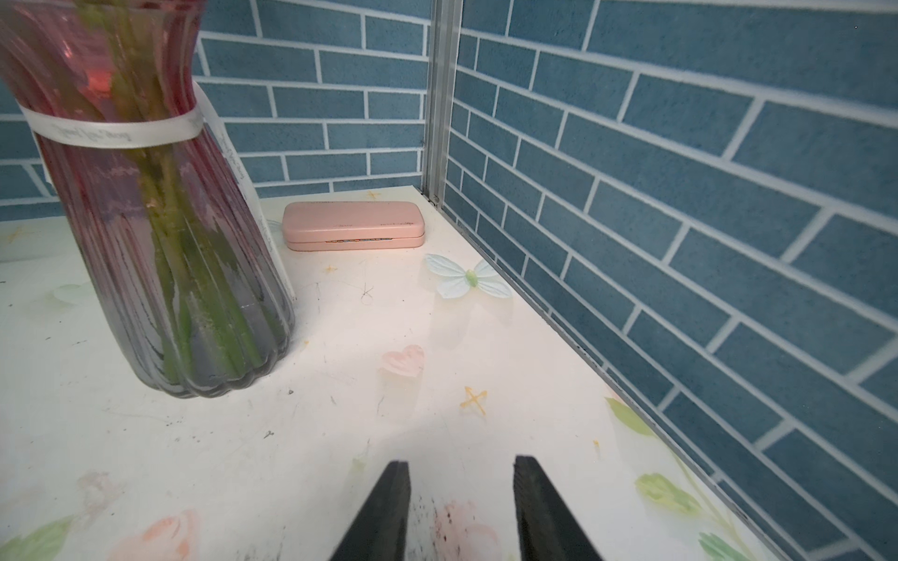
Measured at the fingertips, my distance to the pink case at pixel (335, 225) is thirty-four centimetres.
